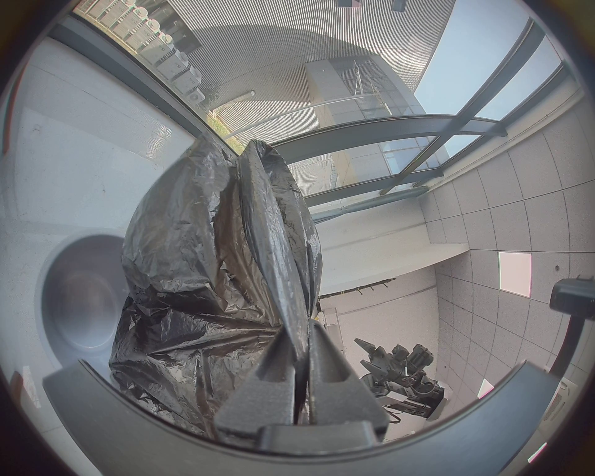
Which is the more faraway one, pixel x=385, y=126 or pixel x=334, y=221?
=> pixel x=334, y=221
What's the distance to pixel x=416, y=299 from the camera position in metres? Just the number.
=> 3.35
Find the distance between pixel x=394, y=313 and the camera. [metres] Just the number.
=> 3.40
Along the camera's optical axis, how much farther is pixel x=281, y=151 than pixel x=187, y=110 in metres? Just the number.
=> 0.50
